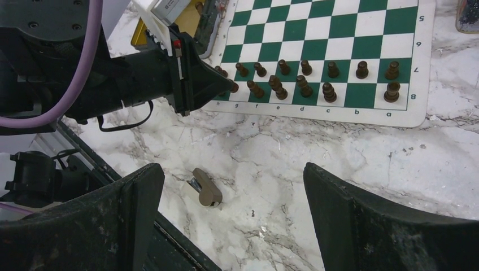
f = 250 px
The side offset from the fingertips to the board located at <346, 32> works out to 6.4 in right.
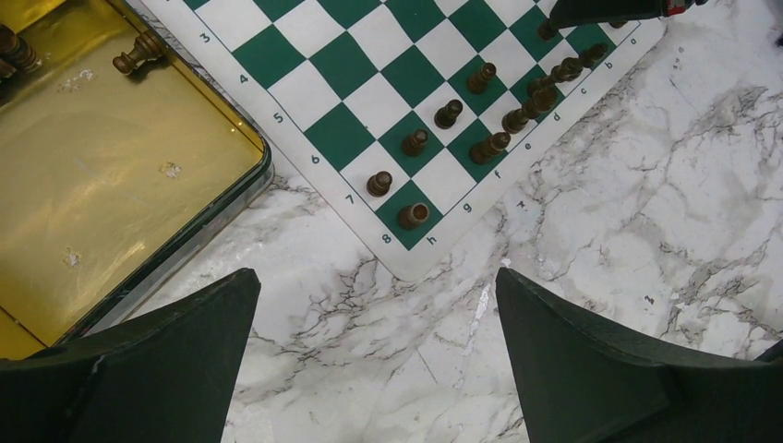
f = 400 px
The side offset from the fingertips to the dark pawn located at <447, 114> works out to 1.8 in right.
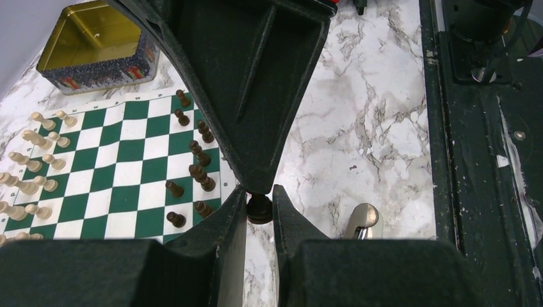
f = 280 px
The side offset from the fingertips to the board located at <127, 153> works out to 8.0 in left.
